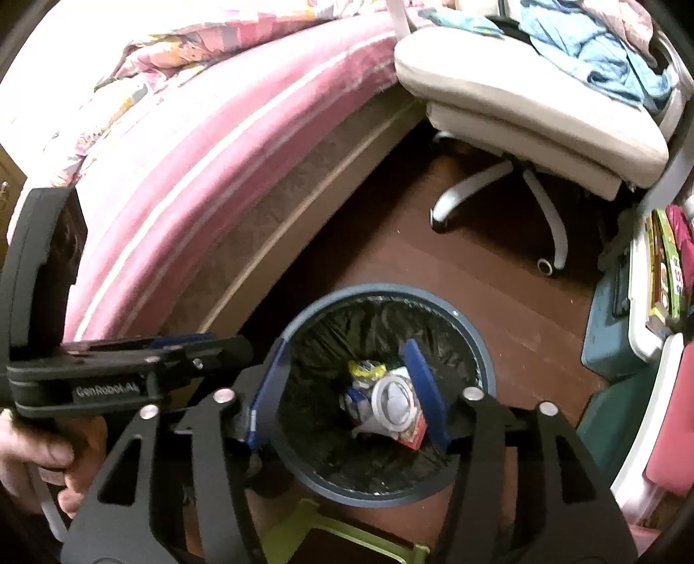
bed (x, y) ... x=208, y=156
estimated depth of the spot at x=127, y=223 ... 277mm
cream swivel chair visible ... yes
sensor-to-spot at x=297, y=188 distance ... 468mm
